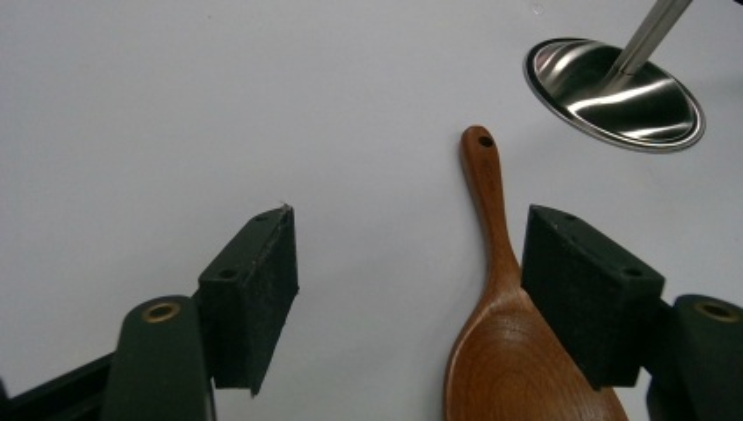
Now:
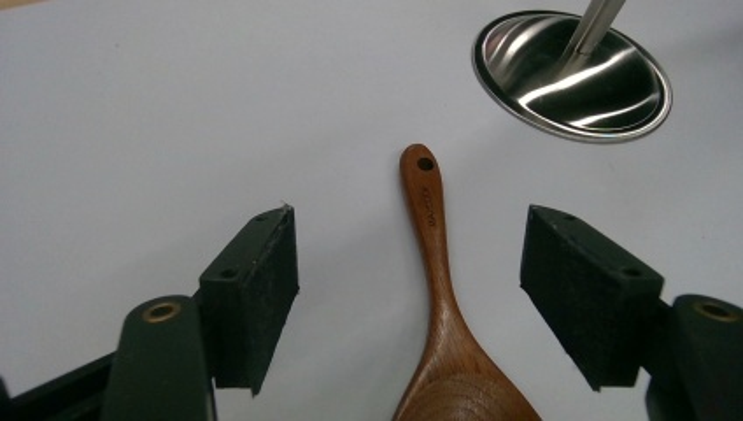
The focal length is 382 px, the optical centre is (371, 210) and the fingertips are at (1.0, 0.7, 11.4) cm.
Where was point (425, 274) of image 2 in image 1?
[483, 230]
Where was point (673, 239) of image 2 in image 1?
[708, 238]
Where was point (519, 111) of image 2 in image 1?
[568, 116]
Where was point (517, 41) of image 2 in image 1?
[567, 57]
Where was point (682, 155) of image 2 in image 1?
[716, 170]
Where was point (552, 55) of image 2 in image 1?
[599, 72]
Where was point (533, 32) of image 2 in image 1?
[581, 51]
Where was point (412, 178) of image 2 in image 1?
[474, 151]
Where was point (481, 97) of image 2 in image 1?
[532, 100]
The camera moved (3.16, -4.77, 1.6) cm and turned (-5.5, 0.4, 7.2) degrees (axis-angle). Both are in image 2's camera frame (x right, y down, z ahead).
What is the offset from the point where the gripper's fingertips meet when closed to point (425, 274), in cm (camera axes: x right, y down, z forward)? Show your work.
In image 1: (483, 230)
Lens distortion: small
With the camera's turn undone = (483, 230) rotated by (5.5, -0.4, -7.2) degrees = (480, 179)
Shift in y = 179 − 274 = -95 px
Pixels from centre = 179 − 210 = -31 px
Depth = (focal length × move down − pixels from centre × move ahead) ÷ shift = (382 × (-4.77) − (-31) × 1.6) ÷ (-95) = (-1822.14 − (-49.6)) ÷ (-95) = -1772.54 ÷ (-95) = 18.7 cm
Right of the camera = (x − centre x) × depth ÷ focal length = (425 − 371) × 18.7 ÷ 382 = 2.6 cm
Down from the camera = (y − centre y) × depth ÷ focal length = (274 − 210) × 18.7 ÷ 382 = 3.1 cm
Offset = (right, down, depth) − fingertips = (2.6, 3.1, 18.7) − (1.0, 0.7, 11.4) = (1.6, 2.4, 7.3) cm
If I closed now, would that point be between the fingertips? no
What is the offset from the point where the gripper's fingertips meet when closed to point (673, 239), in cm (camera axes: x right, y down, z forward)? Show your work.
In image 1: (708, 238)
Lens distortion: small
With the camera's turn undone = (708, 238) rotated by (5.5, -0.4, -7.2) degrees = (703, 159)
Shift in y = 159 − 239 = -80 px
Pixels from centre = 159 − 210 = -51 px
Depth = (focal length × move down − pixels from centre × move ahead) ÷ shift = (382 × (-4.77) − (-51) × 1.6) ÷ (-80) = (-1822.14 − (-81.6)) ÷ (-80) = -1740.54 ÷ (-80) = 21.8 cm
Right of the camera ≈ 17.5 cm
Down from the camera ≈ 1.7 cm
Offset = (right, down, depth) − fingertips = (17.5, 1.7, 21.8) − (1.0, 0.7, 11.4) = (16.5, 1.0, 10.4) cm
If I closed now, would that point be between the fingertips? no
